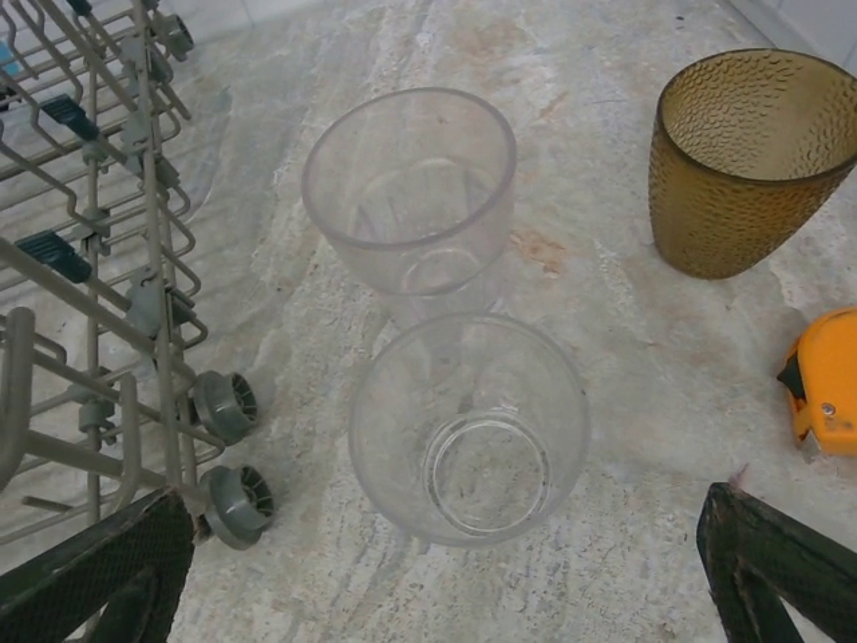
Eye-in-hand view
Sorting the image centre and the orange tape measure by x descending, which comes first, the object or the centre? The object.
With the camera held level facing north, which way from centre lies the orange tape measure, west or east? East.
